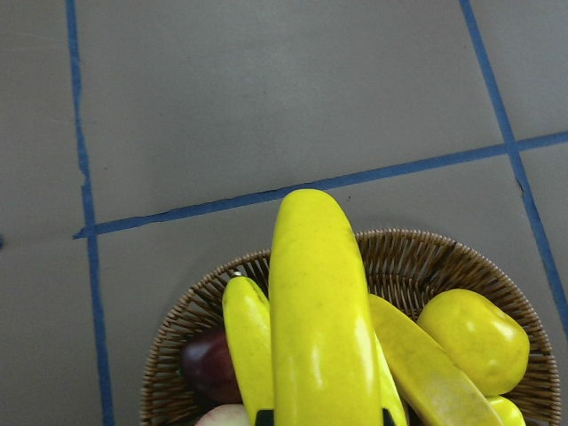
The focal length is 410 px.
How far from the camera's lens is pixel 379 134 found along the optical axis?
1.279 feet

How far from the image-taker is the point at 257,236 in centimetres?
37.6

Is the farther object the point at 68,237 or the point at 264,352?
the point at 68,237

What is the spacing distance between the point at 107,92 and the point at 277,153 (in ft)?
0.597

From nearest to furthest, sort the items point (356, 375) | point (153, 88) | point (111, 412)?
1. point (356, 375)
2. point (111, 412)
3. point (153, 88)

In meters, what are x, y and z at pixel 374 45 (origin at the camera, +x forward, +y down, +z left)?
(0.408, -0.165, -0.089)

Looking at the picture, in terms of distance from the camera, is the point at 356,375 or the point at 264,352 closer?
the point at 356,375

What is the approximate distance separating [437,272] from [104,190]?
1.025 ft

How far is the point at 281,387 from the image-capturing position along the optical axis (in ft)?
0.392

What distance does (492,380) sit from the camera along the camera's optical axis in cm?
27.5

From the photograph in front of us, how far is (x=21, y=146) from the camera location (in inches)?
15.83

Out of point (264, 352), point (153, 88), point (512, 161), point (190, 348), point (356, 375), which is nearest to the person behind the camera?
point (356, 375)

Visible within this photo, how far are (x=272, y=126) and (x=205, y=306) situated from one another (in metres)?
0.179

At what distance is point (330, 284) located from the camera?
13.0 cm

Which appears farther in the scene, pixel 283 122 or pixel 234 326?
pixel 283 122

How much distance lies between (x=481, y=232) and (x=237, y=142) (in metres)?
0.239

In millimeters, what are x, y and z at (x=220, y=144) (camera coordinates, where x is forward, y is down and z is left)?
(395, -65, 62)

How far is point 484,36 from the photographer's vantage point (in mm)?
405

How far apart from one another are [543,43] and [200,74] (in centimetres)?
34.0

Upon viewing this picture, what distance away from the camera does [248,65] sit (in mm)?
410

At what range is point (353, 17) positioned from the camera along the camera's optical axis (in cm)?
41.5

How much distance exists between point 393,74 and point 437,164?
0.099m

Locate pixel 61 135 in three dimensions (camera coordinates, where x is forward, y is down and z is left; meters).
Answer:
(0.403, -0.075, 0.219)
